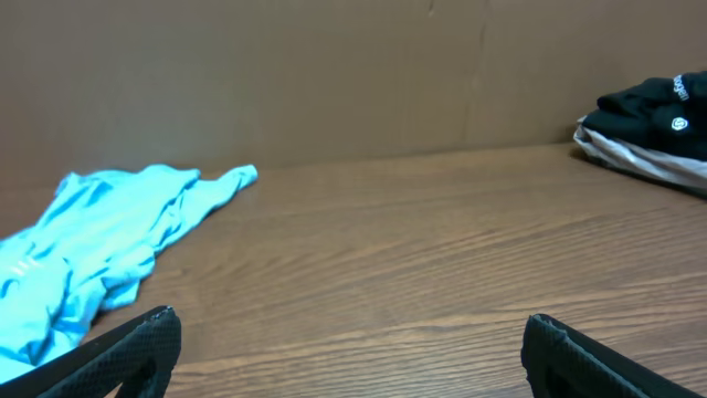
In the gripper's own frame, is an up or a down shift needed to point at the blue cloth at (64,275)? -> down
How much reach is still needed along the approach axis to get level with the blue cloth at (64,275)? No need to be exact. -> about 173mm
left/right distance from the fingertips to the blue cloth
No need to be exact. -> left: 247mm
